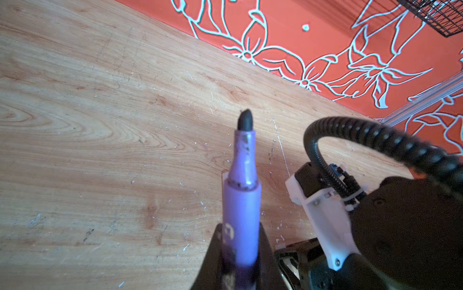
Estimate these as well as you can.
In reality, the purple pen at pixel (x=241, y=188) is 1.5 centimetres wide.
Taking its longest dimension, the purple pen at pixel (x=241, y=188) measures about 5.9 centimetres.
